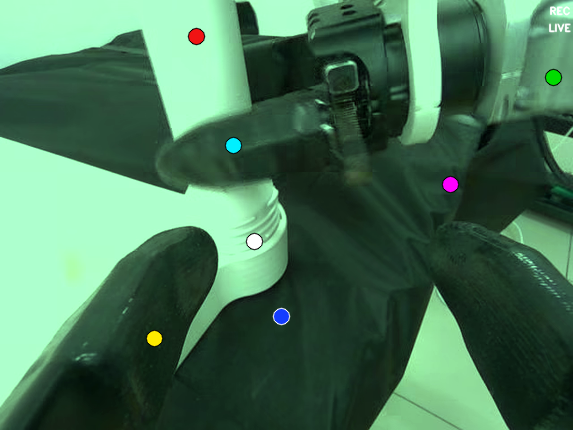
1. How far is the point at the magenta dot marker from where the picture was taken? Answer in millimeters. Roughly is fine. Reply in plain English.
It's about 279 millimeters away.
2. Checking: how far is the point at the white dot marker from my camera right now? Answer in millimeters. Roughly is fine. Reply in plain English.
Close to 189 millimeters.
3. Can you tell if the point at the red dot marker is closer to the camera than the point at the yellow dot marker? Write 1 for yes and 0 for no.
0
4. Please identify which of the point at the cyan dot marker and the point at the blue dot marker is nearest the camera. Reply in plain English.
The point at the cyan dot marker.
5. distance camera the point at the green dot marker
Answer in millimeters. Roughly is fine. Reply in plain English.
I'd estimate 129 millimeters.
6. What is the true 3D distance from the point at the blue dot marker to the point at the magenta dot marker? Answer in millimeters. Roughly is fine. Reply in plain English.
About 174 millimeters, straight-line.
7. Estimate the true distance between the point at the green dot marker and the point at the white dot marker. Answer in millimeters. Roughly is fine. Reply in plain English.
Best guess: 141 millimeters.
